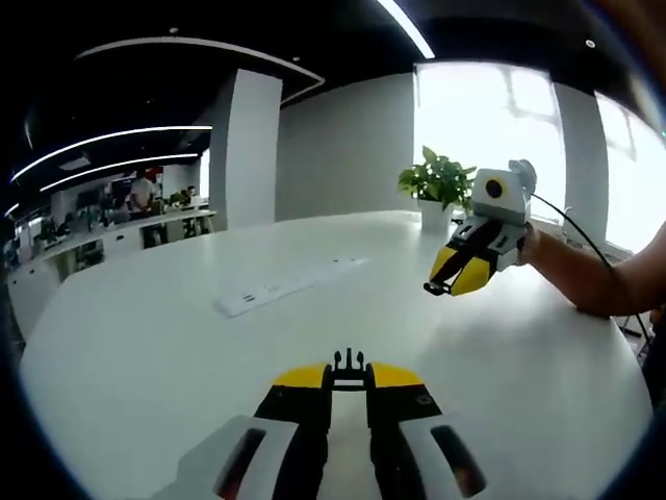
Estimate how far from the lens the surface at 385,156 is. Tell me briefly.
Measured from the camera, the surface at 385,156 is 232.2 cm away.
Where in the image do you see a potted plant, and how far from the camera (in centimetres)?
437,182, 77.4 cm
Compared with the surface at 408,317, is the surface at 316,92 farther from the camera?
Yes.
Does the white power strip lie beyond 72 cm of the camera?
No.
